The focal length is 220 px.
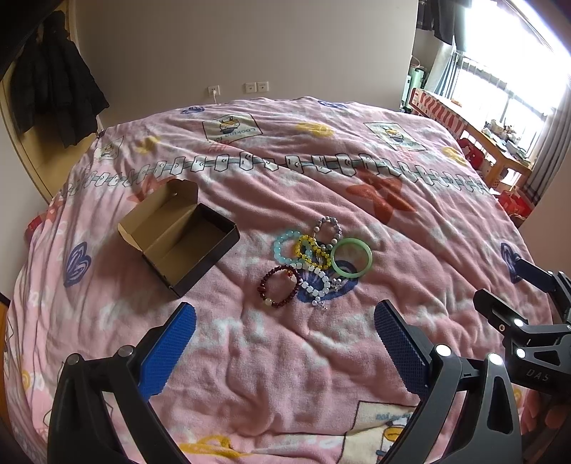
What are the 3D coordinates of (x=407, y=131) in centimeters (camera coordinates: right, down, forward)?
(46.3, -42.9, 64.8)

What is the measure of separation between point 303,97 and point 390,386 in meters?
0.98

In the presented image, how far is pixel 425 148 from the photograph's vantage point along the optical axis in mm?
591

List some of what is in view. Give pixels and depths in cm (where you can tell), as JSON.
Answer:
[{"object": "green jade bangle", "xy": [352, 258]}, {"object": "pink printed blanket", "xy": [357, 357], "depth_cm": 26.6}, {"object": "dark red bead bracelet", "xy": [279, 291]}]

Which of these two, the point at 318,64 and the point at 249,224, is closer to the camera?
the point at 249,224

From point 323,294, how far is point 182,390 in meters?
0.26

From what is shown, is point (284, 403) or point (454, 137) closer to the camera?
point (284, 403)

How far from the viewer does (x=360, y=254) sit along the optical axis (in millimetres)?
372

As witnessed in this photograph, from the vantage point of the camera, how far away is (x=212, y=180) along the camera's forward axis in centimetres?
46.8

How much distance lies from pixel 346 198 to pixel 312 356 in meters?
0.32

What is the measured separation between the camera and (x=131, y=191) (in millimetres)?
478

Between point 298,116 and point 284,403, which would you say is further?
point 298,116

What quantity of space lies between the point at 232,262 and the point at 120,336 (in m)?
0.24

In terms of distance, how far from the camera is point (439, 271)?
338 mm

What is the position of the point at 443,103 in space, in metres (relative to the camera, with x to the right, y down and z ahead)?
(1.230, -1.097, 1.083)

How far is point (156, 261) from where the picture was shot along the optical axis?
0.35m

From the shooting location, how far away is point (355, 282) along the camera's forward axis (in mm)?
341

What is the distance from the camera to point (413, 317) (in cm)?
29.5
